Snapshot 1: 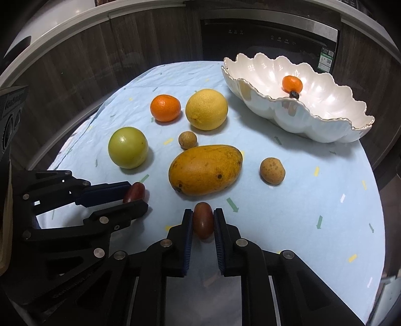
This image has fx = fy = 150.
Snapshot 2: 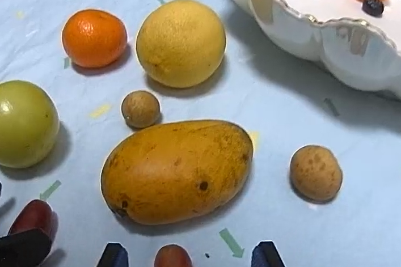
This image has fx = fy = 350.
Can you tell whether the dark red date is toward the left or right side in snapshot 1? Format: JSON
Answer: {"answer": "left"}
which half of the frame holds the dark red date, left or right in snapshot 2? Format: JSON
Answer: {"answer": "left"}
